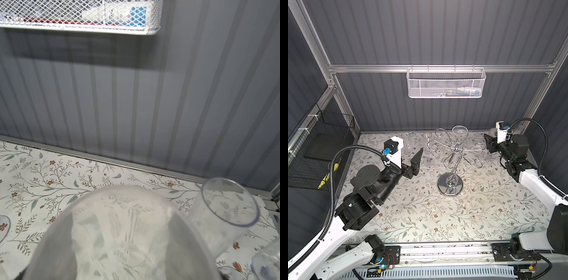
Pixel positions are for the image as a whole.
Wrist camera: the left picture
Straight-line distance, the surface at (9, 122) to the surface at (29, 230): 41.1 cm.
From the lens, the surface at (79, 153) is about 52.5 cm away.
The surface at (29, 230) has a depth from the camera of 32.7 cm.
